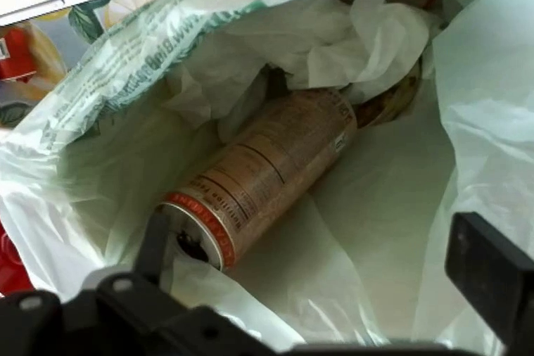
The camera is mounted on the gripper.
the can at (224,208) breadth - 5.2cm.
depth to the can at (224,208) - 27.8cm.
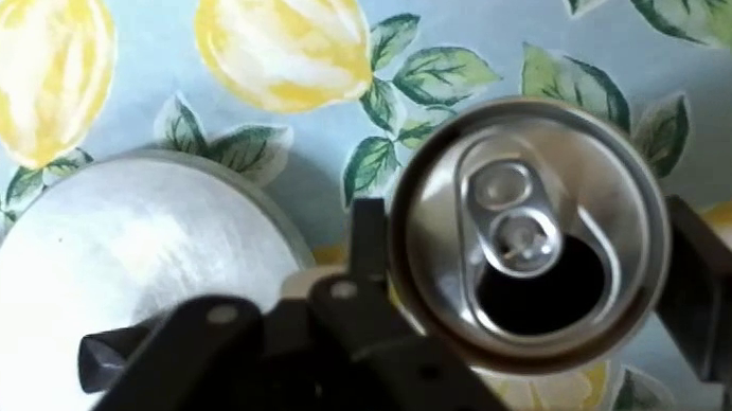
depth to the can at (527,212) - 14.4cm.
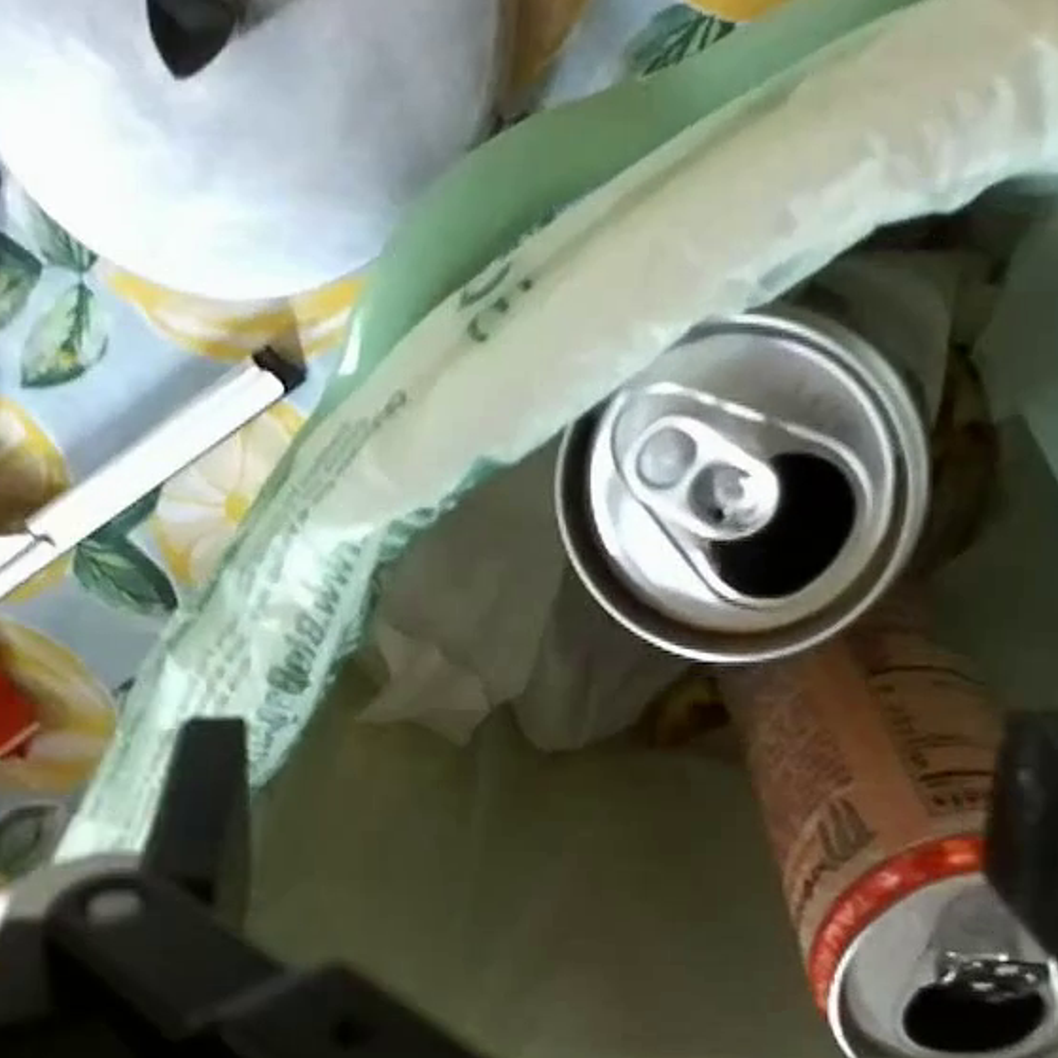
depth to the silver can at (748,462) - 20.6cm.
